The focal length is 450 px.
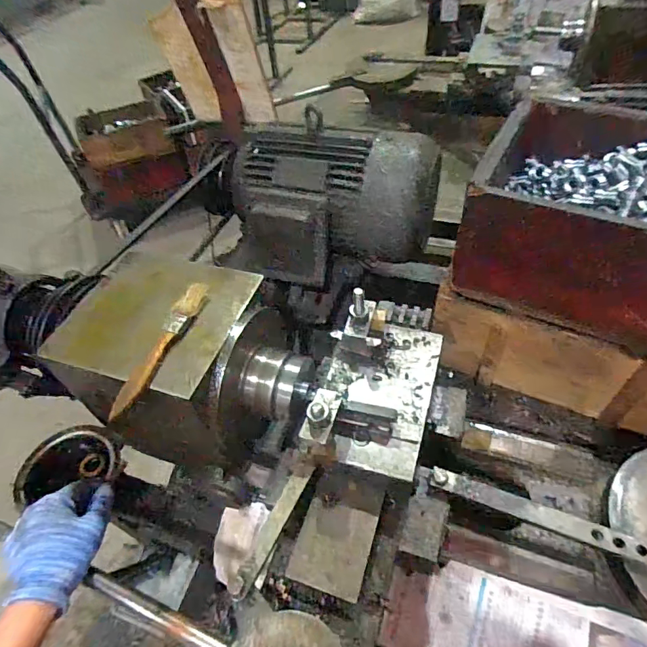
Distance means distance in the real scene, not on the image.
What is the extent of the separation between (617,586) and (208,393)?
16.43 inches

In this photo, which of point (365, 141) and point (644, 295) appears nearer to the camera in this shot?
point (644, 295)

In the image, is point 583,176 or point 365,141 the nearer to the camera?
point 583,176

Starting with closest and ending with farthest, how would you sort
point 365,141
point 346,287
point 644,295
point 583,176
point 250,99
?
point 644,295 → point 583,176 → point 365,141 → point 346,287 → point 250,99

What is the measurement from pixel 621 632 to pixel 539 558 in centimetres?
13.4

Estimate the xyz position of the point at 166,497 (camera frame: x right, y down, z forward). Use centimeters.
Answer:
(-22.0, 24.4, 62.5)

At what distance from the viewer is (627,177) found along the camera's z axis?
53.2 centimetres

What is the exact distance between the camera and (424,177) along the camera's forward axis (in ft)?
2.038

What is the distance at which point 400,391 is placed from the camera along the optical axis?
1.552 ft

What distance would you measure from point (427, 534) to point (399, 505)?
0.123ft

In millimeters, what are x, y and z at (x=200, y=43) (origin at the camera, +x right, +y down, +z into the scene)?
(-220, -499, 796)

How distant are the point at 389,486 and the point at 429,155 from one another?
1.454 feet

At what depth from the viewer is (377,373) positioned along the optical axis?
0.489m

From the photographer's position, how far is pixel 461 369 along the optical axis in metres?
0.682

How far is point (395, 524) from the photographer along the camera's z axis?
0.432 meters

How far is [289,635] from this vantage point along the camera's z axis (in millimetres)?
363

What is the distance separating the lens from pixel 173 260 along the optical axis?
2.215 ft

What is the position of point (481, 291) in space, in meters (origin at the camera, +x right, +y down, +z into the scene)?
(0.200, -0.040, 0.565)

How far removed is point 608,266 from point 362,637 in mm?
446

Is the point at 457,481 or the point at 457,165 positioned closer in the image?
the point at 457,481

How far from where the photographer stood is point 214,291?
449mm

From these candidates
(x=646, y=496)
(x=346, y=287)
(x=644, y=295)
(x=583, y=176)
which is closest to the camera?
(x=646, y=496)
